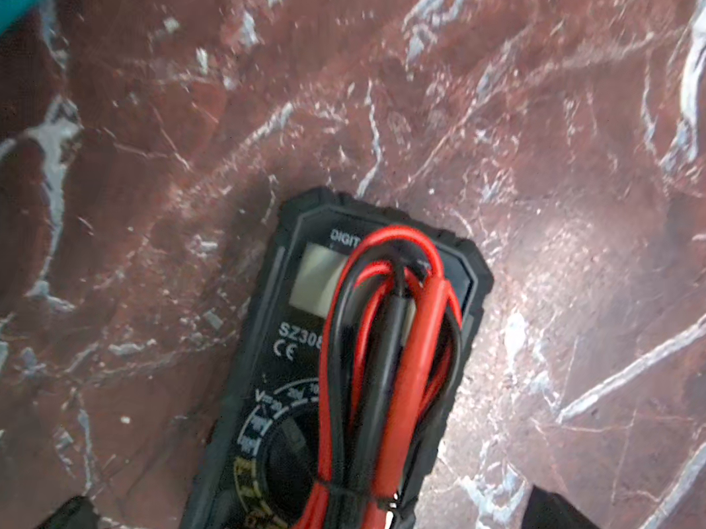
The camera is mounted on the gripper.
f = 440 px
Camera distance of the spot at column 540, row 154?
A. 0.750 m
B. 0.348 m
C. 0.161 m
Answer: C.
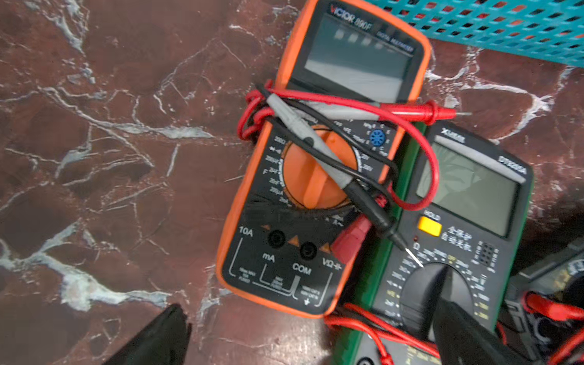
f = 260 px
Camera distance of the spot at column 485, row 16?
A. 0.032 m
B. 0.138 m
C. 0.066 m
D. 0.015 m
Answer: B.
